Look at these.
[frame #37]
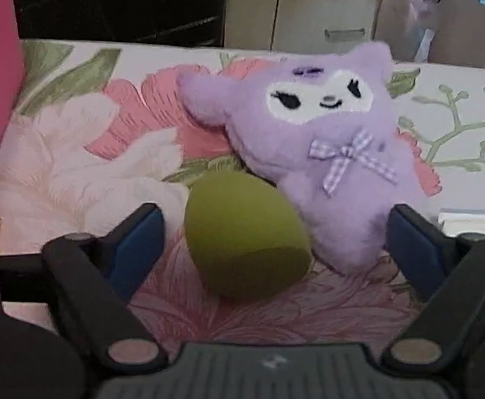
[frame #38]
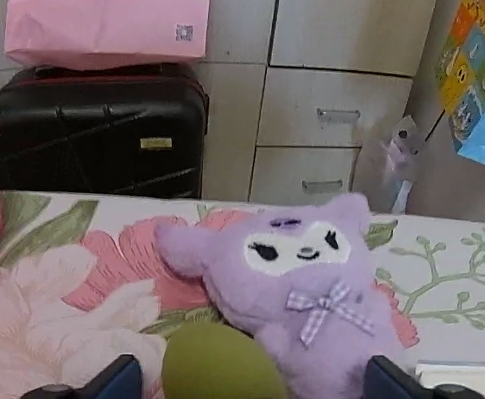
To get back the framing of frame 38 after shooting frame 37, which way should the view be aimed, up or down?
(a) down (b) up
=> b
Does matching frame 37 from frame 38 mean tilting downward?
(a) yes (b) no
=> a
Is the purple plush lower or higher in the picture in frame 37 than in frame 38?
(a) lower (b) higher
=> b
